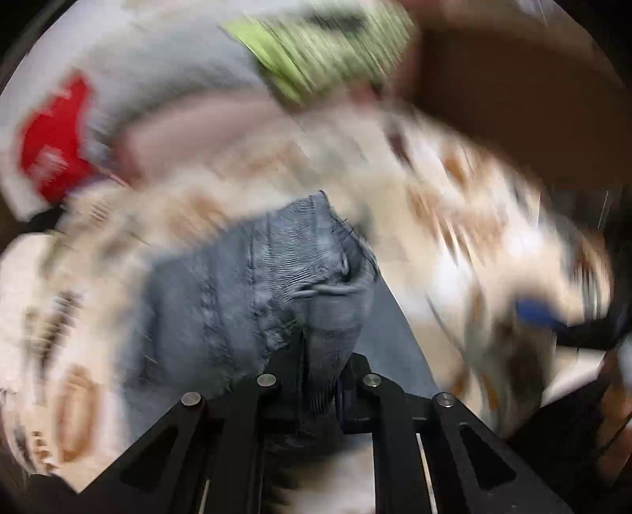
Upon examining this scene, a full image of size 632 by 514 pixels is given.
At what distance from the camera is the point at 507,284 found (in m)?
0.19

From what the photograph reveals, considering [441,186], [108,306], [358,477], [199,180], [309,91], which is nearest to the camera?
[358,477]

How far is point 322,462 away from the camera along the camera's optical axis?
13.2 centimetres

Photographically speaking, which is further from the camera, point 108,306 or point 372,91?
point 372,91

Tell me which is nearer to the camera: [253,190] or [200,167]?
[253,190]

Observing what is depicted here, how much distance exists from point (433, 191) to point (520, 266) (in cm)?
16.1

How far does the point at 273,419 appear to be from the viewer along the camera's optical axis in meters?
0.06

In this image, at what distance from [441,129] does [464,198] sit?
32.2 centimetres

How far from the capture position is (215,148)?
537 millimetres

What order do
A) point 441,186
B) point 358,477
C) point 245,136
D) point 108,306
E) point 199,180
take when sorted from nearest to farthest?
point 358,477 → point 108,306 → point 441,186 → point 199,180 → point 245,136

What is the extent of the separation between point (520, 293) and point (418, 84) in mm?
706

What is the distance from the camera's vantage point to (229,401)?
63mm

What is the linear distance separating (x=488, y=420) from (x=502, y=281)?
0.14 metres

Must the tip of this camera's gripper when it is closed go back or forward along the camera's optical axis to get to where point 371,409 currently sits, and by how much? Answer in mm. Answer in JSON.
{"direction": "back", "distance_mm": 64}

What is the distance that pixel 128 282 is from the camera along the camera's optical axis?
25.5 cm

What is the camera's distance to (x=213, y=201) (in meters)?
0.35

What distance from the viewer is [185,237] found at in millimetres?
305

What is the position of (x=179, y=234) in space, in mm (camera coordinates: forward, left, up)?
(312, 198, 55)

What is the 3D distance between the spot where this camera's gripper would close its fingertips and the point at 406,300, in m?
0.11

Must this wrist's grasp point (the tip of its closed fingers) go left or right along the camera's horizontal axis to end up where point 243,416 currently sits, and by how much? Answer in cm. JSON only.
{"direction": "left", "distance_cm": 2.0}

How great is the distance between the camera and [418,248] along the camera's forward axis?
236 mm

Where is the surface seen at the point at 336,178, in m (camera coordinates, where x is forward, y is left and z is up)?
(0.342, -0.032, 0.139)

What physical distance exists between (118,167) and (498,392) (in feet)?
2.94

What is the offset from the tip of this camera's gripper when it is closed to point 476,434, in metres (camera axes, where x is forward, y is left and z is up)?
(-0.086, -0.045, -0.011)

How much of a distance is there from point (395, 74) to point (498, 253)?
24.72 inches

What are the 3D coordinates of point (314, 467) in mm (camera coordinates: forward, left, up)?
(130, 0, -139)

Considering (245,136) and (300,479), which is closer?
(300,479)
